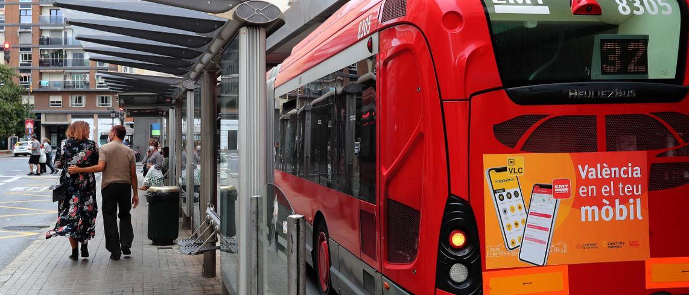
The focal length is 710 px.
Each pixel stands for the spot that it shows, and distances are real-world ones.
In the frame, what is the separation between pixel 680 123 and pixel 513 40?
4.00ft

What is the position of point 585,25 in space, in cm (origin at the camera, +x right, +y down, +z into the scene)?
(152, -77, 444)

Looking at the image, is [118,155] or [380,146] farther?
[118,155]

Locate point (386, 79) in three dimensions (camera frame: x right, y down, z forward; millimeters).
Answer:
(284, -461, 4766)

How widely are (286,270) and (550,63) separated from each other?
2146 mm

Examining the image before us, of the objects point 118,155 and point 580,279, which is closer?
point 580,279

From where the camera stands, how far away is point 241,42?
17.9 ft

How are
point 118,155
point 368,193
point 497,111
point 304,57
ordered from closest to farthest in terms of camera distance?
point 497,111 → point 368,193 → point 304,57 → point 118,155

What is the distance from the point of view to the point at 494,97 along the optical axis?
13.8ft

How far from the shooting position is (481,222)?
164 inches

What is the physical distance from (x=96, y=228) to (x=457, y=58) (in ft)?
36.6

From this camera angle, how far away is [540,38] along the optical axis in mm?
4396

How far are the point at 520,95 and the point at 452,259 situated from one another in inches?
42.4

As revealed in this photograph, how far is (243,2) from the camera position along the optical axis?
17.5 ft

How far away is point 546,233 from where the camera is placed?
4269 mm

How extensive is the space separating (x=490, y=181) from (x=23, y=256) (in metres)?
8.22

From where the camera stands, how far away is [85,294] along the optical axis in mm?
7443

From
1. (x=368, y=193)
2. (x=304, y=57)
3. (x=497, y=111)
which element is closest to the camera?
(x=497, y=111)

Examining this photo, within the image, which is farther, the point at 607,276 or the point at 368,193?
the point at 368,193

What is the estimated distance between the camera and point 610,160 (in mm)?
4353

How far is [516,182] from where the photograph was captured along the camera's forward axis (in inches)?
167

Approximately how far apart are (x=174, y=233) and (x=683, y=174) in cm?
786

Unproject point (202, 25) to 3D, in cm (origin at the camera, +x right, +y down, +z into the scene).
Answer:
(-119, -102, 590)
